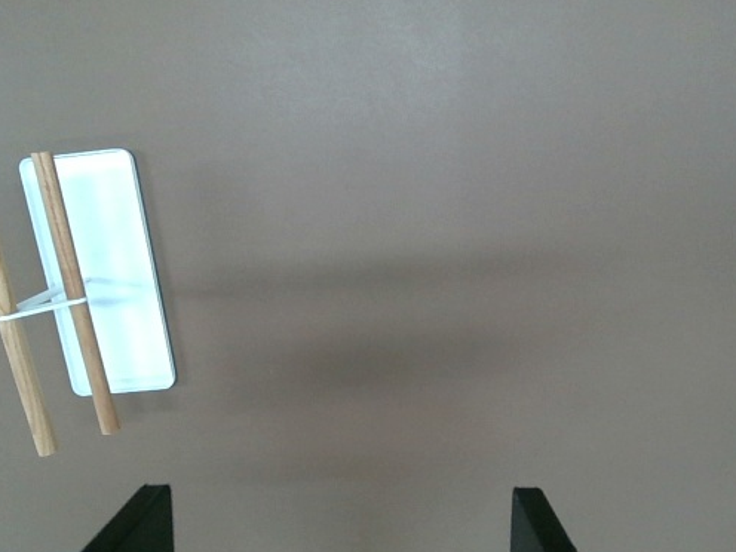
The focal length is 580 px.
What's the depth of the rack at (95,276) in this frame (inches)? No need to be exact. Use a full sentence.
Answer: Relative to the camera, the rack at (95,276) sits at a depth of 22 inches.
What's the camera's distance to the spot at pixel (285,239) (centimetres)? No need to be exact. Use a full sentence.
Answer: Relative to the camera, the spot at pixel (285,239) sits at a depth of 56 centimetres.
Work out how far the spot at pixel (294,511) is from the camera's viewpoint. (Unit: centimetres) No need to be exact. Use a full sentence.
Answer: The range from the camera to the spot at pixel (294,511) is 62 centimetres.
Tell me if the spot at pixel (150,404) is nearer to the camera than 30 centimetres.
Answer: No
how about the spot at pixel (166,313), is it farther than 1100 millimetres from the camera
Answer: No
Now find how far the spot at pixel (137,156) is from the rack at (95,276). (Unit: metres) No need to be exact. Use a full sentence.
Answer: The vector from the rack at (95,276) to the spot at pixel (137,156) has a length of 0.12 metres.
